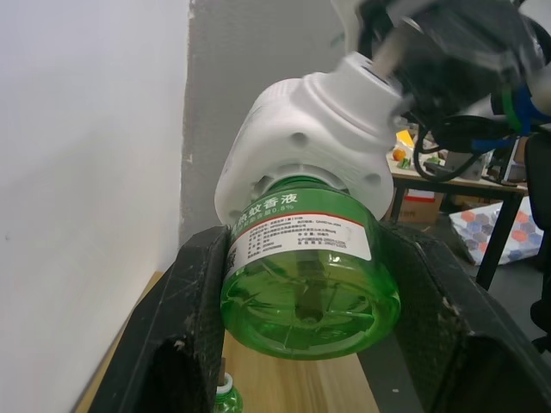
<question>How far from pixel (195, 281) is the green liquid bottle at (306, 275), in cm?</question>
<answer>2.2 cm.</answer>
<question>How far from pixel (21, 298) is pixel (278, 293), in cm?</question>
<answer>22.5 cm.</answer>
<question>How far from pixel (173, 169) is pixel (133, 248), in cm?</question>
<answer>18.9 cm.</answer>
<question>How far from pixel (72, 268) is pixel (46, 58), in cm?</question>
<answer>16.1 cm.</answer>
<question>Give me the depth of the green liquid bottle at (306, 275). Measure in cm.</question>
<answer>7.0 cm.</answer>
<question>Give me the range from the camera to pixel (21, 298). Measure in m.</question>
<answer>0.219 m.</answer>
